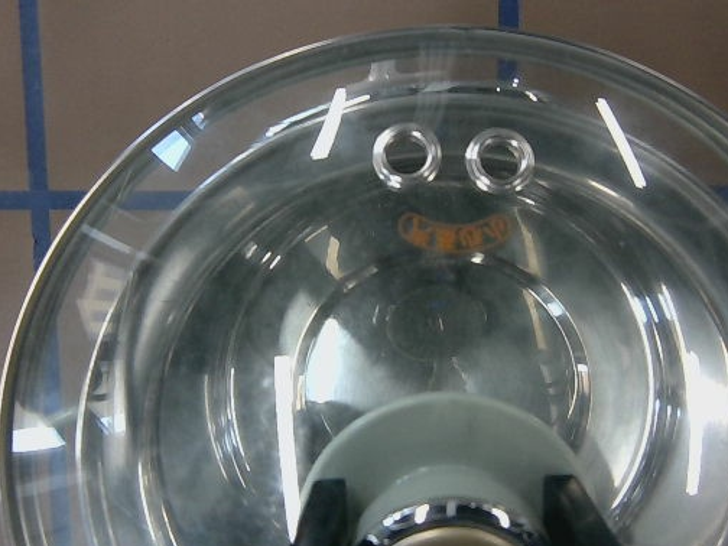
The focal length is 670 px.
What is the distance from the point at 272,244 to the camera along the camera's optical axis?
0.23 meters

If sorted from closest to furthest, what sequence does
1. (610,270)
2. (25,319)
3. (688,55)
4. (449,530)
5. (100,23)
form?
(449,530) → (25,319) → (610,270) → (688,55) → (100,23)

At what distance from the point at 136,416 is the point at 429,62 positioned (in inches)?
5.60

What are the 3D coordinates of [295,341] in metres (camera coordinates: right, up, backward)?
(-0.024, -0.024, -0.240)

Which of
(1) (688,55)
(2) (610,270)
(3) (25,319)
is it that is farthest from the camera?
(1) (688,55)

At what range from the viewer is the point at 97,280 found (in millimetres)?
199

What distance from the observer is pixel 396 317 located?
24.0 centimetres

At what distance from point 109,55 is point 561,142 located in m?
0.24

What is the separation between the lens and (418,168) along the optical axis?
0.702 ft

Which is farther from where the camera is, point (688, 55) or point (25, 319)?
point (688, 55)

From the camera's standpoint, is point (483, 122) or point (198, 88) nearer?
point (483, 122)

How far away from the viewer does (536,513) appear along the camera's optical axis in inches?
5.66

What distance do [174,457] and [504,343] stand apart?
119 millimetres

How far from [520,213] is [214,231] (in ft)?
0.33

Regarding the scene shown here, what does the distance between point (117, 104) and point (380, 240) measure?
0.611 ft

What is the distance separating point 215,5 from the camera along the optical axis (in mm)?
332

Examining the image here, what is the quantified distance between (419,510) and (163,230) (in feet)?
0.38

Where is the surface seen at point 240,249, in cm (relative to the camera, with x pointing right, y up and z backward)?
(-4.0, 0.8, -21.9)

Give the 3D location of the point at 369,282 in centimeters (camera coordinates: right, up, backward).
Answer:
(0.2, -0.3, -23.9)

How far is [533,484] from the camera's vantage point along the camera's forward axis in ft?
0.49

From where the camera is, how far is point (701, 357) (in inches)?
8.38

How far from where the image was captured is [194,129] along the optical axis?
0.19m

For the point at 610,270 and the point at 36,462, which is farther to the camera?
the point at 610,270
